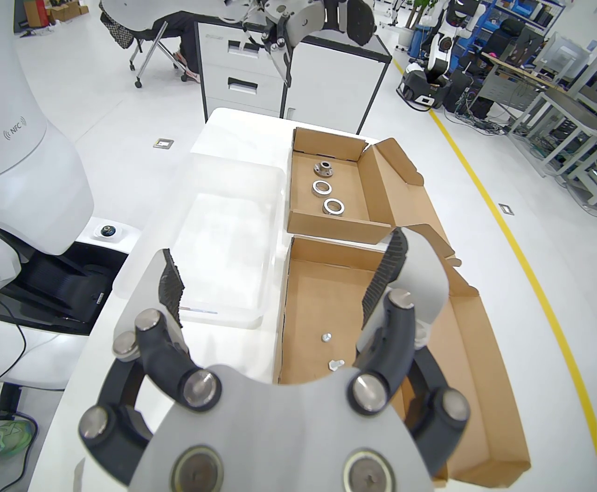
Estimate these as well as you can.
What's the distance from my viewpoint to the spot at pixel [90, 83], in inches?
The spot at pixel [90, 83] sits about 82.0 inches away.

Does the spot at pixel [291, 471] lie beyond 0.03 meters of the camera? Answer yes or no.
Yes

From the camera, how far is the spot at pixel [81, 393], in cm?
I'd say 27.8 centimeters.

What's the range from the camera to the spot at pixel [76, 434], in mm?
I'd estimate 253 millimeters.

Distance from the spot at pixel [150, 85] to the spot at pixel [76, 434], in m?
About 2.865 meters.

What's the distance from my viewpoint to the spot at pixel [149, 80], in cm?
The depth is 226.2 centimeters.

